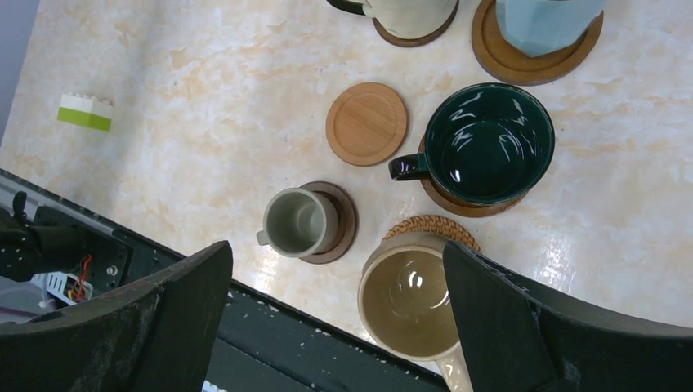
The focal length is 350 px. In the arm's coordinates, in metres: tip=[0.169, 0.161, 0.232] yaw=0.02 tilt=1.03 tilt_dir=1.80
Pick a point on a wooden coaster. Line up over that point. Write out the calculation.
Wooden coaster: pixel (367, 124)
Spot straight below the gripper: (394, 244)
Gap right in the picture: about -0.043 m
Gap up in the picture: about 0.126 m
Picture right, in the arm's axes = (cos(yaw), sin(yaw)) = (cos(0.02), sin(0.02)) = (1.000, 0.020)
Picture up, in the arm's axes = (-sin(yaw), cos(yaw)) = (-0.020, 1.000)
Move = gap right * picture right + gap up * picture up = -0.043 * (1.000, 0.020) + 0.126 * (-0.020, 1.000) = (-0.046, 0.125) m
New position = tip + move = (0.169, 0.161) + (-0.046, 0.125) = (0.123, 0.286) m
Distance to move = sqrt((-0.046)^2 + 0.125^2) = 0.133 m
Lined up to begin with (within 0.02 m)? 0.133 >= 0.02, so no
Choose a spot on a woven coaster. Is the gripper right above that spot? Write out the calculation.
Woven coaster: pixel (439, 224)
Spot straight below the gripper: (394, 244)
Gap right in the picture: about 0.026 m
Gap up in the picture: about 0.019 m
Picture right, in the arm's axes = (cos(yaw), sin(yaw)) = (cos(0.02), sin(0.02)) = (1.000, 0.020)
Picture up, in the arm's axes = (-sin(yaw), cos(yaw)) = (-0.020, 1.000)
Move = gap right * picture right + gap up * picture up = 0.026 * (1.000, 0.020) + 0.019 * (-0.020, 1.000) = (0.026, 0.020) m
New position = tip + move = (0.169, 0.161) + (0.026, 0.020) = (0.195, 0.181) m
Distance to move = sqrt(0.026^2 + 0.020^2) = 0.033 m
Lined up (within 0.02 m)? 0.033 >= 0.02, so no
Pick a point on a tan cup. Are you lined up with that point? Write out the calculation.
Tan cup: pixel (405, 310)
Spot straight below the gripper: (394, 244)
Gap right in the picture: about -0.002 m
Gap up in the picture: about -0.058 m
Picture right, in the arm's axes = (cos(yaw), sin(yaw)) = (cos(0.02), sin(0.02)) = (1.000, 0.020)
Picture up, in the arm's axes = (-sin(yaw), cos(yaw)) = (-0.020, 1.000)
Move = gap right * picture right + gap up * picture up = -0.002 * (1.000, 0.020) + (-0.058) * (-0.020, 1.000) = (-0.001, -0.058) m
New position = tip + move = (0.169, 0.161) + (-0.001, -0.058) = (0.168, 0.103) m
Distance to move = sqrt((-0.001)^2 + (-0.058)^2) = 0.058 m
Lined up (within 0.02 m)? 0.058 >= 0.02, so no
